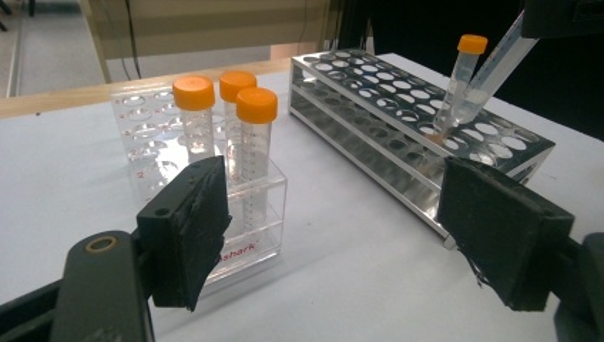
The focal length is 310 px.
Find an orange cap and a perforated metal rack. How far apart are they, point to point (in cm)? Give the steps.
Orange cap: pixel (191, 87), depth ~ 15.5 cm
Perforated metal rack: pixel (365, 103), depth ~ 27.5 cm
Difference in the image plane ~ 11.4 cm
Depth difference = 27.5 - 15.5 = 12.0 cm
Distance = sqrt(difference in the image plane**2 + depth difference**2) = sqrt(11.4**2 + 12.0**2) = 16.6 cm
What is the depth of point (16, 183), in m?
0.254
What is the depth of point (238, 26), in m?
1.537
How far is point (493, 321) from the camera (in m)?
0.201
